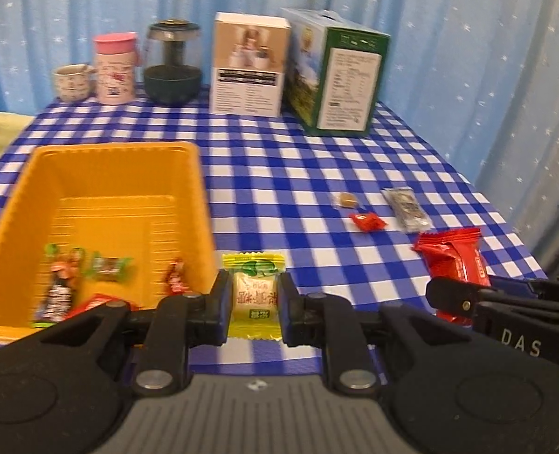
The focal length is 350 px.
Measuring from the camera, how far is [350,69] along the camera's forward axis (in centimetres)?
53.9

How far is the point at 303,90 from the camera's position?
60.5 cm

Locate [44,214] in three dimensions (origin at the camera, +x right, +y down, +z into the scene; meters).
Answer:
(-0.272, -0.009, 0.338)

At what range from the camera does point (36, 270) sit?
299 mm

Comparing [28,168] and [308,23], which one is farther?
[308,23]

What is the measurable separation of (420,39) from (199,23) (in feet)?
1.963

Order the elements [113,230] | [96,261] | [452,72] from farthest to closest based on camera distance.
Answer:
1. [452,72]
2. [113,230]
3. [96,261]

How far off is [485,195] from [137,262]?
45.76 inches

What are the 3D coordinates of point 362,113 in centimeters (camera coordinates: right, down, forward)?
(15.6, -20.6, 60.4)

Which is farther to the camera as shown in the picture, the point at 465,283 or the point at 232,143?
the point at 232,143

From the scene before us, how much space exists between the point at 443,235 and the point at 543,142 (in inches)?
41.10

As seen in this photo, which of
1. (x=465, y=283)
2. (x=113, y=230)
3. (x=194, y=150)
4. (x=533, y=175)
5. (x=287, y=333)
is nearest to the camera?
(x=287, y=333)

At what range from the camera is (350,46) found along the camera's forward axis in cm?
51.1

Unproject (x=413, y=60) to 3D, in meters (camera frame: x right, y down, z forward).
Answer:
(0.376, -0.445, 0.824)

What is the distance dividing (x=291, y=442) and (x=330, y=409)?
1.0 cm

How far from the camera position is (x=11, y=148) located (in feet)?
1.459

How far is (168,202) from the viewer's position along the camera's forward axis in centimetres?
42.1

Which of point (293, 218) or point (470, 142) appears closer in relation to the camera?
point (293, 218)

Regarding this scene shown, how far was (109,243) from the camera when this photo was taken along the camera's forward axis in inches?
13.90

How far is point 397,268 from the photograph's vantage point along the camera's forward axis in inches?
15.67

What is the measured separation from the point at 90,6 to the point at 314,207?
89.0cm

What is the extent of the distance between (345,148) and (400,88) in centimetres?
44.4

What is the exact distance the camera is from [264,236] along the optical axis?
40.7 cm
